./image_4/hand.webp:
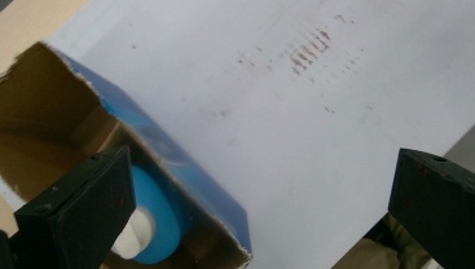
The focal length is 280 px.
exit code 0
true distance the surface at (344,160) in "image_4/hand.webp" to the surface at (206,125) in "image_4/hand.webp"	19.6 cm.
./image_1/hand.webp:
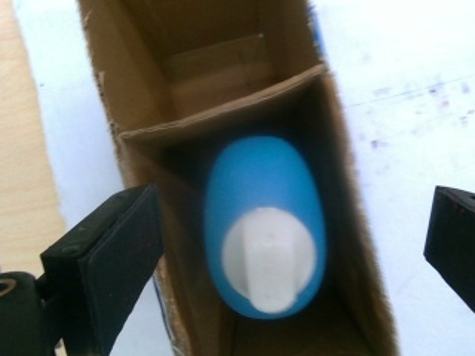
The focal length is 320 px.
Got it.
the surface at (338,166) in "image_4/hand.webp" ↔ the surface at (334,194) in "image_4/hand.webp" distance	3.9 cm.
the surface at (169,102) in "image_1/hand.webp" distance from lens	28.8 cm.
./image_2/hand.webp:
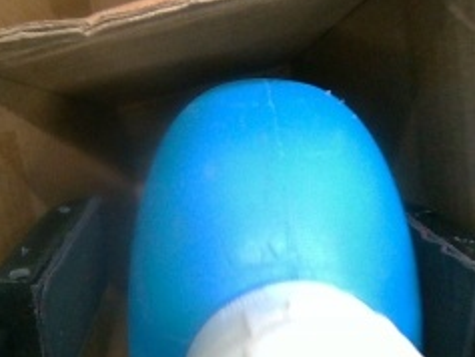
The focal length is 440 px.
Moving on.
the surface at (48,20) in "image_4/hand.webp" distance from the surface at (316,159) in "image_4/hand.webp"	43.1 cm.
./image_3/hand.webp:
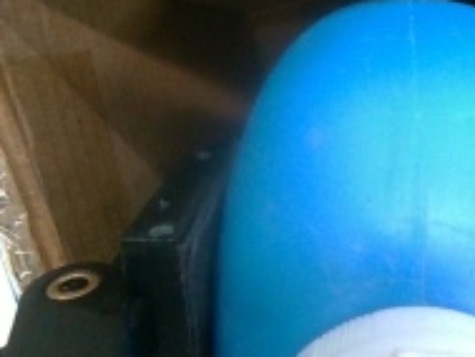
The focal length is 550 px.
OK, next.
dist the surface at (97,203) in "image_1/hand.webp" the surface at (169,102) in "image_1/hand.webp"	12.6 cm.
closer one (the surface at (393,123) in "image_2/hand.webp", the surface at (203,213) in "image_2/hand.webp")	The surface at (203,213) in "image_2/hand.webp".
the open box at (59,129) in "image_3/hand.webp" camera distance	9.2 cm.
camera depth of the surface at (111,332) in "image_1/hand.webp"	7.2 cm.
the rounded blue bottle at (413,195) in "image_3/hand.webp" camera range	6.6 cm.
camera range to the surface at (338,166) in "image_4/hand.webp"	38.7 cm.
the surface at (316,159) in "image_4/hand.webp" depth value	38.6 cm.
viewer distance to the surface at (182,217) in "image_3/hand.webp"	7.7 cm.
